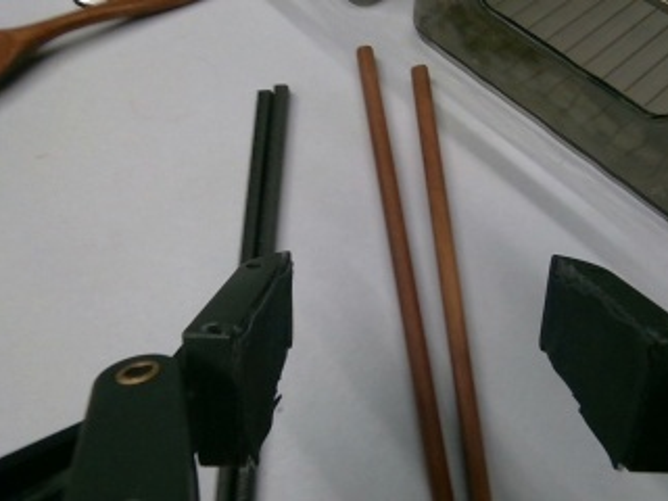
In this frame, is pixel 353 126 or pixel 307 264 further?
pixel 353 126

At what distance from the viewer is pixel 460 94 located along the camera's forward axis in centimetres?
18.7

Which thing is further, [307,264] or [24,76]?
[24,76]

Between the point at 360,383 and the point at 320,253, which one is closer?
the point at 360,383

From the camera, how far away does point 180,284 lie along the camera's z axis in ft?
0.524

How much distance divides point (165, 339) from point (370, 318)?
6.6 centimetres

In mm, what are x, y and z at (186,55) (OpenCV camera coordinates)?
(-66, -89, 212)

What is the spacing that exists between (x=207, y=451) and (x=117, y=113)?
0.171m

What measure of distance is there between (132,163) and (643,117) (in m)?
0.185

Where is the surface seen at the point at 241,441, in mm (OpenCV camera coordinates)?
(-14, 29, 71)

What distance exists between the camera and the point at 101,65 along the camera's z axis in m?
0.215

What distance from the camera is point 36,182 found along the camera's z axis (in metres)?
0.187

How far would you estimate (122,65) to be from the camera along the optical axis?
21.4cm

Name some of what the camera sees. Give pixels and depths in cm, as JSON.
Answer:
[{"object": "black chopsticks", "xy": [266, 165], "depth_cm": 17.5}]

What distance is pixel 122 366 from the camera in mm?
70

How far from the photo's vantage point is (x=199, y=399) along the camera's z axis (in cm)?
7.0

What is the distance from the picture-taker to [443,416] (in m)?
0.132

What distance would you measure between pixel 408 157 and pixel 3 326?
15.2 cm
